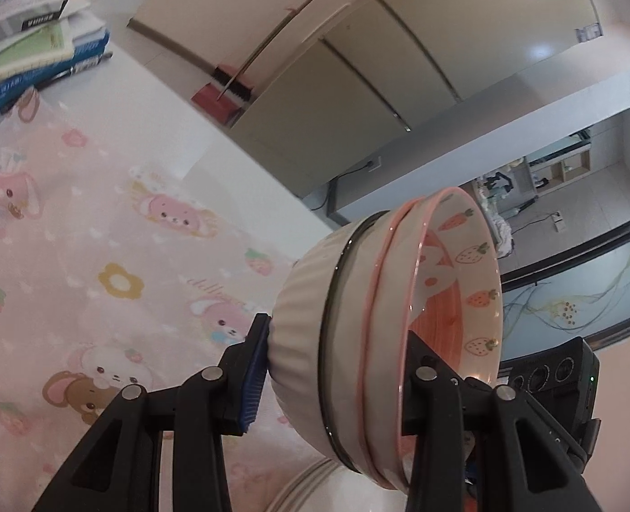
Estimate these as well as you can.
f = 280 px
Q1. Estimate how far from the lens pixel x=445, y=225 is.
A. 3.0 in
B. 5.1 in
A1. B

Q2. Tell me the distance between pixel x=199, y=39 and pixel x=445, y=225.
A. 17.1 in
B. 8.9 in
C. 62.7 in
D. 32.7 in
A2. C

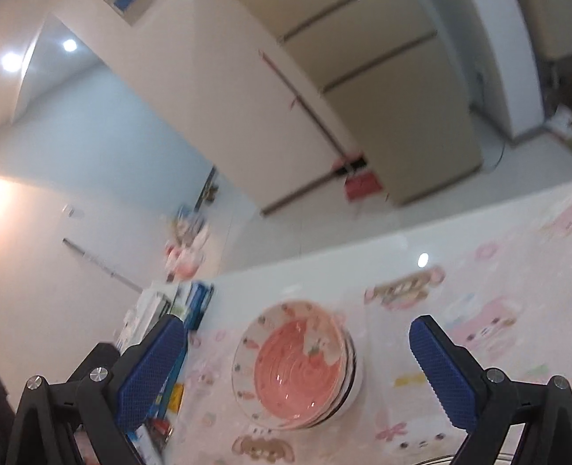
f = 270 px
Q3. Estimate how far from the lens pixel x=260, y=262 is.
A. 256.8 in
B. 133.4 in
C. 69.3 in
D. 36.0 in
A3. C

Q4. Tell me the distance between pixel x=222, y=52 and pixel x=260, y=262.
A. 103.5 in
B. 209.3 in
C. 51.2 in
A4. C

